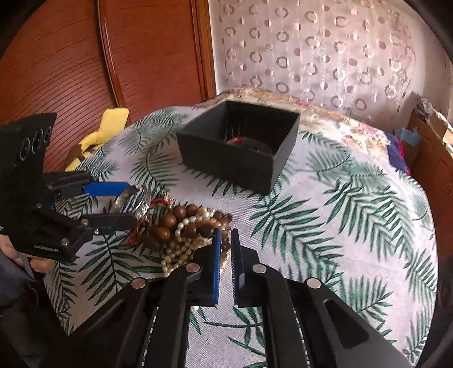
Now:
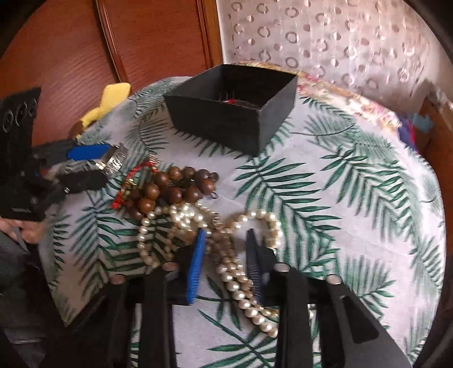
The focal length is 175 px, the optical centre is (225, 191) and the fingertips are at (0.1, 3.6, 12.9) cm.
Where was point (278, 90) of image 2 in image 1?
[286, 134]
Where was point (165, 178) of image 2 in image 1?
[182, 212]
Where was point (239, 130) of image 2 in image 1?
[253, 172]
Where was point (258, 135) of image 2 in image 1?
[271, 178]
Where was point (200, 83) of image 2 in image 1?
[209, 120]
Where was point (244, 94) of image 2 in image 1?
[250, 131]
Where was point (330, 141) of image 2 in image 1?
[329, 176]
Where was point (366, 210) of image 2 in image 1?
[364, 236]
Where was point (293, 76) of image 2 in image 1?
[296, 115]
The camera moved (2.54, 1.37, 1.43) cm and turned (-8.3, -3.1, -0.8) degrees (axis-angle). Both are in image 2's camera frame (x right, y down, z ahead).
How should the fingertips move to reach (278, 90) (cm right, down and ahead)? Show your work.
Match in image 1: (286, 134)
Lens distortion: too large to triangulate
Depth by eye: about 20.7 cm
Right of the camera: about 7.4 cm
Down from the camera: about -14.1 cm
From the fingertips = (right, down, depth) - fingertips = (7.4, -14.1, 20.7) - (0.1, 3.6, 12.9) = (7.3, -17.7, 7.8) cm
Would the fingertips close on that exact spot? no
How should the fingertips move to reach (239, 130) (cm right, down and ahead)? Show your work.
Match in image 1: (253, 172)
Lens distortion: small
Corrected for the turn = (253, 172) rotated by (8.3, 3.1, 0.8) degrees = (264, 146)
Disparity in x = 264 - 239 = 25 px
Pixels from centre = 264 - 225 = 39 px
Depth = (focal length * move right - pixels from centre * move ahead) / disparity = (175 * 2.54 - 39 * 1.43) / 25 = (444.5 - 55.77) / 25 = 388.73 / 25 = 15.5 cm
Right of the camera: about 1.3 cm
Down from the camera: about -5.7 cm
From the fingertips = (right, down, depth) - fingertips = (1.3, -5.7, 15.5) - (0.1, 3.6, 12.9) = (1.2, -9.3, 2.6) cm
Would the fingertips close on that exact spot? no
